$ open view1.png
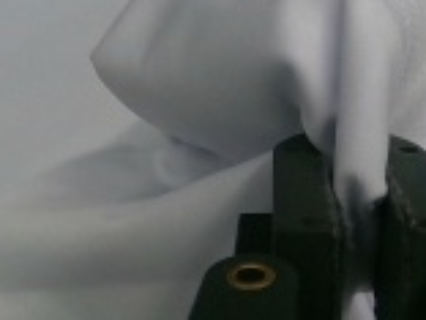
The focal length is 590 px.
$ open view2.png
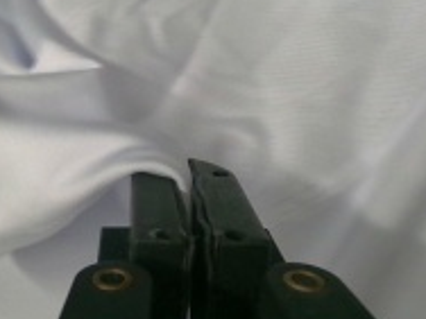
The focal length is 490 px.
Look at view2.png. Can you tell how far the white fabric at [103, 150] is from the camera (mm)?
137 mm, roughly.
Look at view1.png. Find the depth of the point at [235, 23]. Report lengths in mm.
101 mm.
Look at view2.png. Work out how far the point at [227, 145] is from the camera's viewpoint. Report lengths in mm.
Its depth is about 170 mm.
